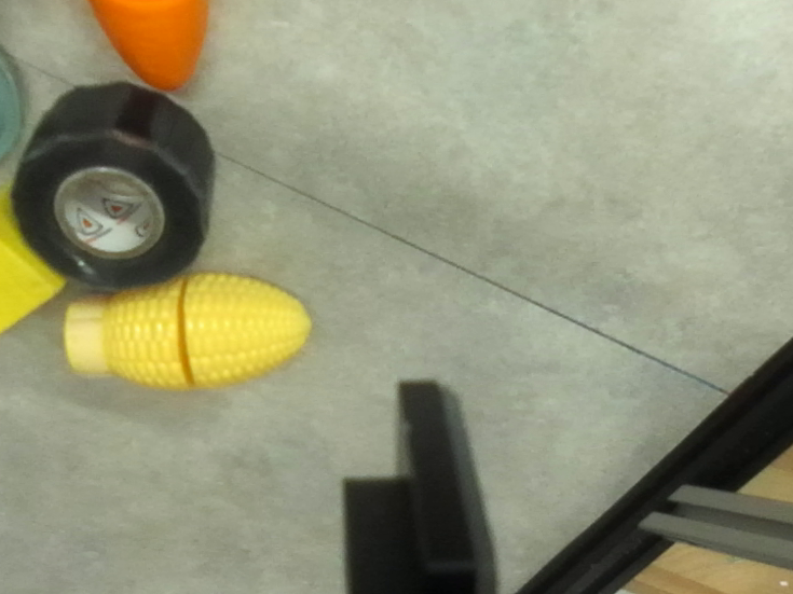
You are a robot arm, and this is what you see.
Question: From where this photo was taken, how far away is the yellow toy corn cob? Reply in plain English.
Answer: 36.7 centimetres or so.

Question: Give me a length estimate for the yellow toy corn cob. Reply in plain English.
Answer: About 8.0 centimetres.

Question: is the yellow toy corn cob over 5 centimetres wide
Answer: no

